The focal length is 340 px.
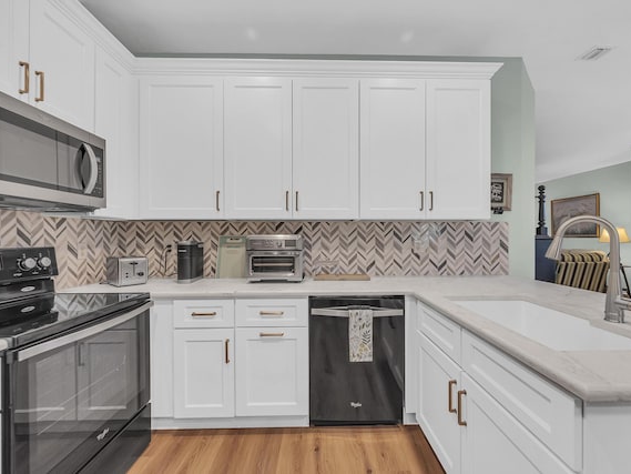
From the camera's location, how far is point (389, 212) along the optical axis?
7.55 feet

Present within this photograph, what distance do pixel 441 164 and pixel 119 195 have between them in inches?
81.8

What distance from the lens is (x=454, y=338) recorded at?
1437mm

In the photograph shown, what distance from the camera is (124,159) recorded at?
2.19m

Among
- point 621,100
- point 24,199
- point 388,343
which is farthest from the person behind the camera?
point 621,100

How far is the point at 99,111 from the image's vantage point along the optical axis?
6.48ft

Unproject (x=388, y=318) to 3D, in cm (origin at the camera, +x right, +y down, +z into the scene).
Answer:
(44, 48, 202)

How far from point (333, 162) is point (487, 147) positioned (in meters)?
1.06

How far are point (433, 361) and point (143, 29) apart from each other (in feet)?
8.91

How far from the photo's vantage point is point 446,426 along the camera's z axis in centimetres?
153

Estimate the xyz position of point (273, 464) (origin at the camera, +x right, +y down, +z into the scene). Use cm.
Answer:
(-22, 118, 179)

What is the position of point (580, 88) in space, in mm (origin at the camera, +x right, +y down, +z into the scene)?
(2501, -1399, 3152)

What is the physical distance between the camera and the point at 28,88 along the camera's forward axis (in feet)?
4.85

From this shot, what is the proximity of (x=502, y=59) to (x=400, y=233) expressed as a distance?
159cm

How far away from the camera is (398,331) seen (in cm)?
202

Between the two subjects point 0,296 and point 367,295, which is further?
point 367,295

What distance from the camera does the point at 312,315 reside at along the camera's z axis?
2.03 meters

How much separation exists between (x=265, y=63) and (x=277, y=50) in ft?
1.38

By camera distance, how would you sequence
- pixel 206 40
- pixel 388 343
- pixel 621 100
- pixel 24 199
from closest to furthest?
pixel 24 199 < pixel 388 343 < pixel 206 40 < pixel 621 100

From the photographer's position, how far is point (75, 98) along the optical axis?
5.90ft

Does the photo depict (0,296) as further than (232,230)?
No

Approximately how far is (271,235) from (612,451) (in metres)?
1.87

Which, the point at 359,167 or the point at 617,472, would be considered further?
the point at 359,167
